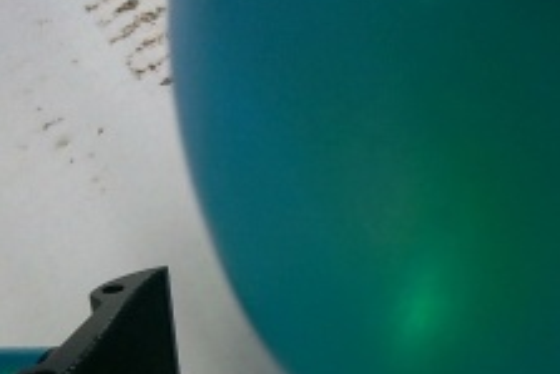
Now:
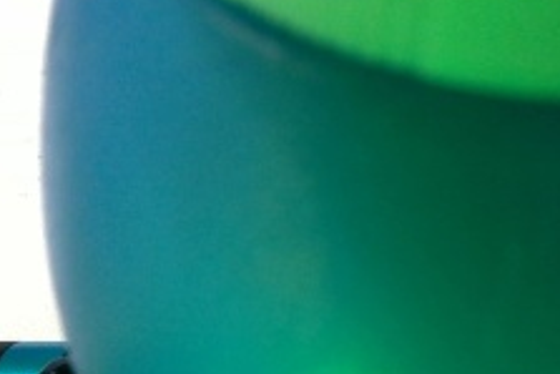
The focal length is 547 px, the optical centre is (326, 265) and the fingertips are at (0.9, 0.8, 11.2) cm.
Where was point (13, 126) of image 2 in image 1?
[10, 77]
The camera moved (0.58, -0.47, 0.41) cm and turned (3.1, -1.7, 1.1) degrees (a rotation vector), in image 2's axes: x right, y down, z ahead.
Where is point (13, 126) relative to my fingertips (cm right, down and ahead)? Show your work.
Same point in image 1: (10, 77)
Lens distortion: small
Corrected for the turn = (10, 77) rotated by (-3.1, 1.7, -1.1) degrees = (33, 118)
Parallax in x = 33 − 13 = 20 px
Pixels from centre = 33 − 326 = -293 px
Depth = (focal length × move right − pixels from centre × move ahead) / parallax = (547 × 0.58 − (-293) × 0.41) / 20 = (317.26 − (-120.13)) / 20 = 437.39 / 20 = 21.9 cm
Right of the camera ≈ -12.7 cm
Down from the camera ≈ -5.6 cm
From the fingertips = (right, down, depth) − fingertips = (-12.7, -5.6, 21.9) − (0.9, 0.8, 11.2) = (-13.6, -6.4, 10.7) cm
If I closed now, would that point be between the fingertips? no
